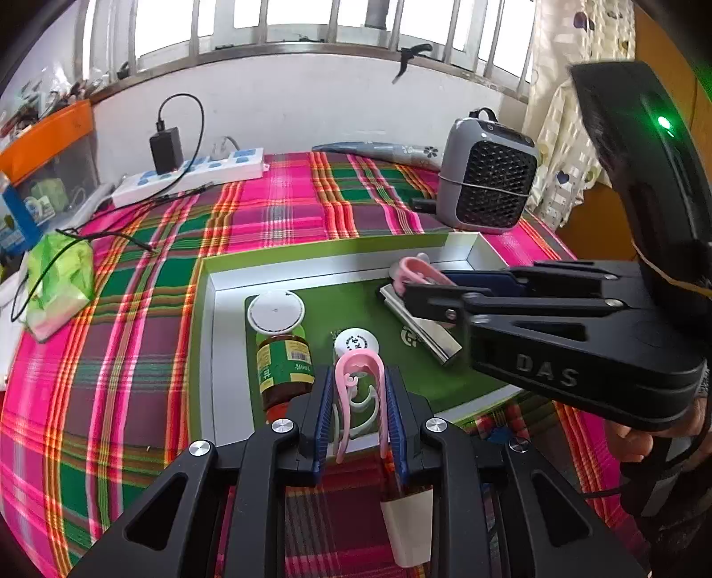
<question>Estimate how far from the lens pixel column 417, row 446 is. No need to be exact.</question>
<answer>0.07 meters.</answer>
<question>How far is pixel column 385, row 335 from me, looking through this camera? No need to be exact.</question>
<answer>0.19 meters.</answer>
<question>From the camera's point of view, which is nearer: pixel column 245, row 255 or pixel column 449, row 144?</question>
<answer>Going with pixel column 245, row 255.</answer>
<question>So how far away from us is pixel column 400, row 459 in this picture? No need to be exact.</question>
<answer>Roughly 0.07 meters.</answer>
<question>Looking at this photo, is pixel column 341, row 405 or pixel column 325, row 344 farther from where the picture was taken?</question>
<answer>Pixel column 325, row 344 is farther.</answer>
